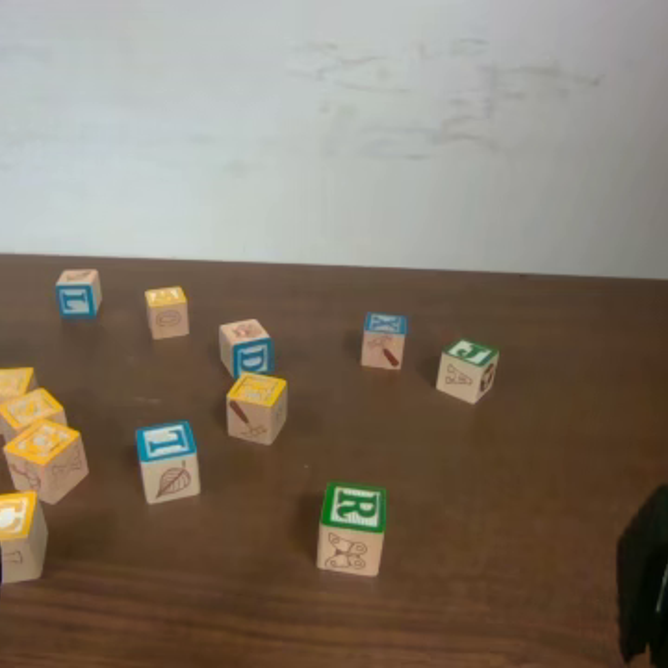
### What is the real-world size of the block at (353, 501) at its longest, in mm? Answer in a sentence.
Taking its longest dimension, the block at (353, 501) measures about 42 mm.

### Please check if the block at (353, 501)'s width goes beyond 70 mm.
nope

### Estimate the distance between the camera and the block at (353, 501). Give it in mm. Answer in a sentence.
The distance from the camera to the block at (353, 501) is 295 mm.

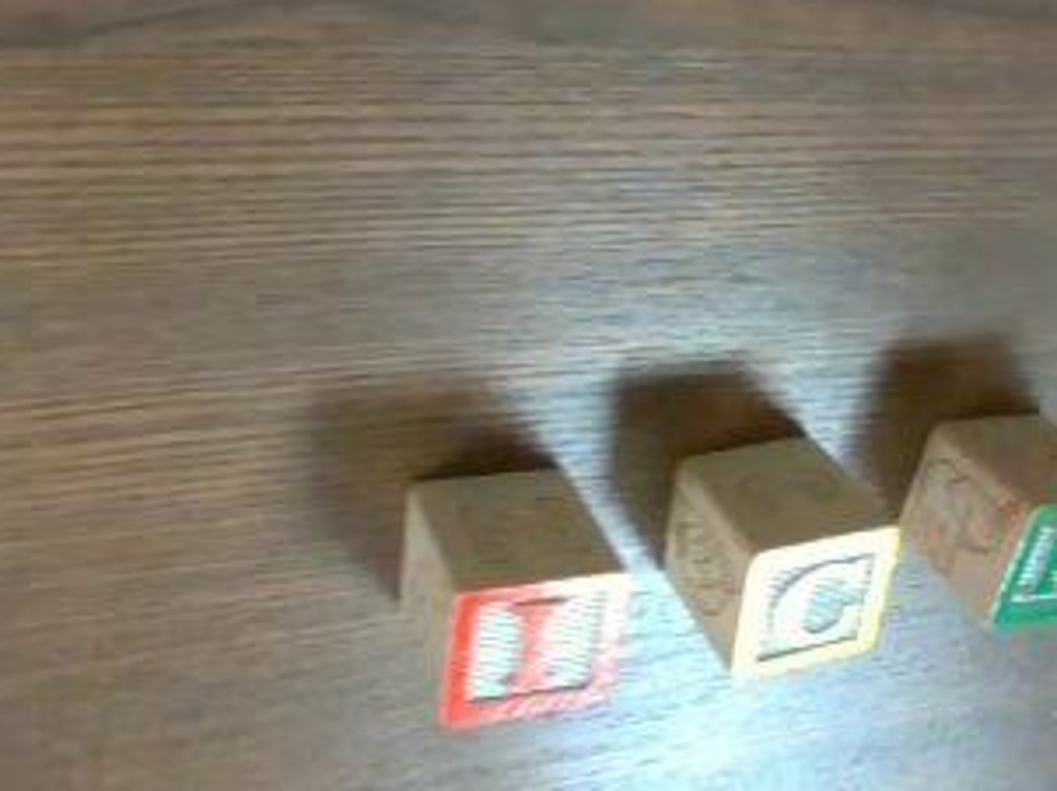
### Estimate the distance between the camera and the block at (778, 526). Give it in mm. Answer in a sentence.
The distance from the camera to the block at (778, 526) is 200 mm.

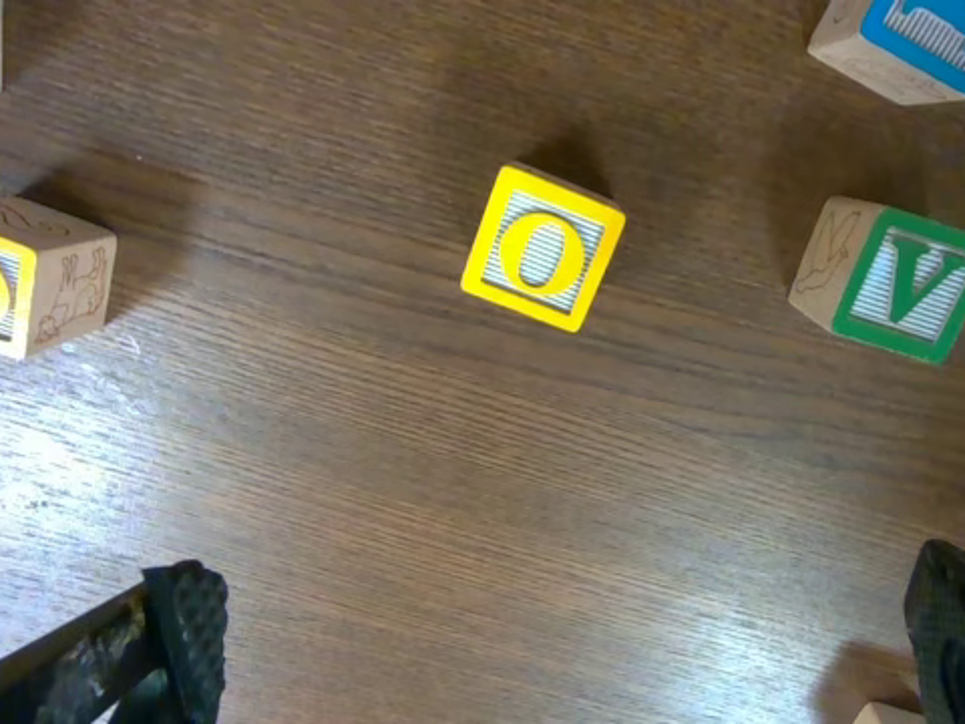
### Estimate the distance between the camera and the block at (551, 228). Give it in mm. Answer in a sentence.
The distance from the camera to the block at (551, 228) is 147 mm.

